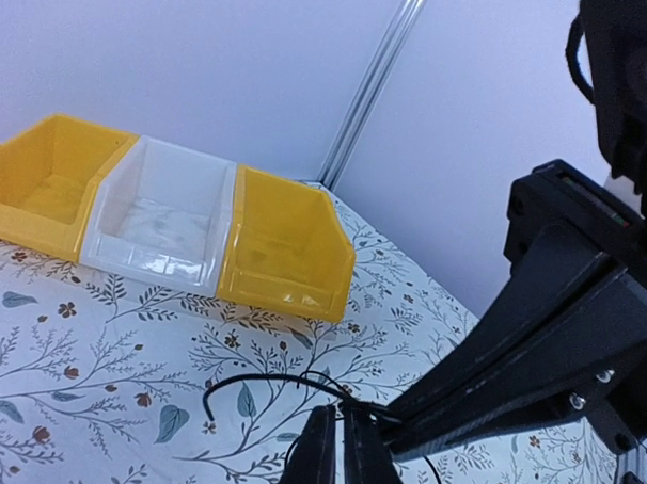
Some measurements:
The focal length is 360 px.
In standard image coordinates, is the x value of the milky white plastic bin at 157,229 less than half the image width?

Yes

If you faced the camera, which of your ears, right or left, would be farther from the milky white plastic bin at 157,229?

Left

